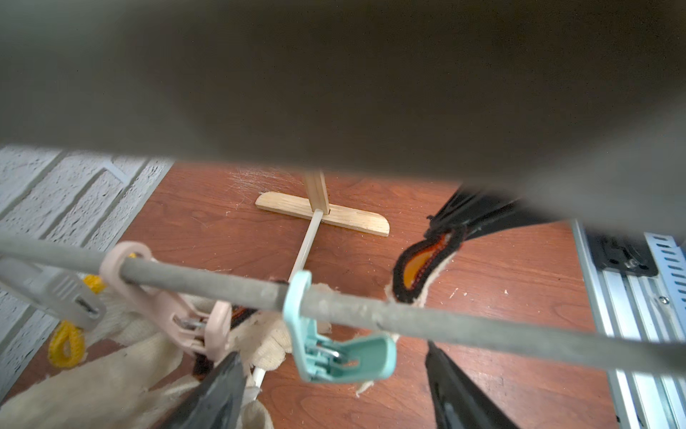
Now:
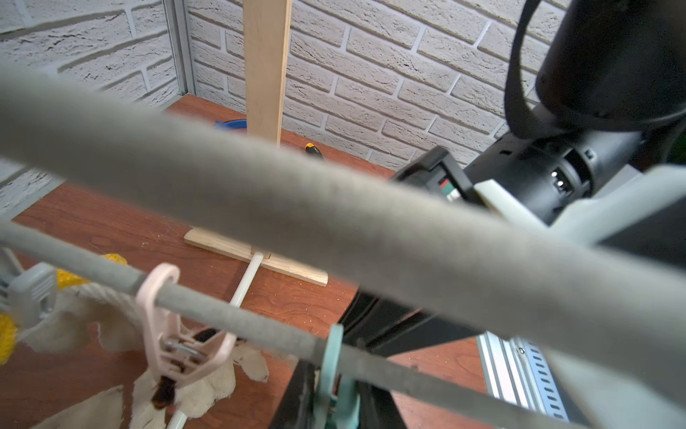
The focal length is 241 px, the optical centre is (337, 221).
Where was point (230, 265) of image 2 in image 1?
[296, 224]
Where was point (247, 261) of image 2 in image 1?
[309, 218]
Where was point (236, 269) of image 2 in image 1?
[301, 226]
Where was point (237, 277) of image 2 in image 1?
[302, 234]
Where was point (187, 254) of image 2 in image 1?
[260, 217]
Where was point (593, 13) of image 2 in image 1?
out of view
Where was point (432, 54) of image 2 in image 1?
out of view
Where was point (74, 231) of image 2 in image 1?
[180, 209]
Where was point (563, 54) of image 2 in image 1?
moved
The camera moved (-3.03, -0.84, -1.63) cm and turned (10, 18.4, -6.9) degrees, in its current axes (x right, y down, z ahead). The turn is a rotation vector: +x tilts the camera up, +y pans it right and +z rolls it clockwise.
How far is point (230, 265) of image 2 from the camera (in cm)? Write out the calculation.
In image 1: (296, 224)
Lens distortion: small
Without the rotation = (296, 224) rotated by (-10, -18.4, 6.9) degrees = (204, 259)
Disparity in x = 204 - 230 = -26 px
Pixels from centre = 204 - 337 = -133 px
Depth = (focal length × move right - pixels from centre × move ahead) / disparity = (241 × (-3.03) - (-133) × (-1.63)) / (-26) = (-730.23 - 216.79) / (-26) = -947.02 / (-26) = 36.4 cm
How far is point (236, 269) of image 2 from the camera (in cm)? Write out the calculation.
In image 1: (301, 226)
Lens distortion: small
Without the rotation = (301, 226) rotated by (-10, -18.4, 6.9) degrees = (210, 262)
Disparity in x = 210 - 236 = -26 px
Pixels from centre = 210 - 337 = -127 px
Depth = (focal length × move right - pixels from centre × move ahead) / disparity = (241 × (-3.03) - (-127) × (-1.63)) / (-26) = (-730.23 - 207.01) / (-26) = -937.24 / (-26) = 36.0 cm
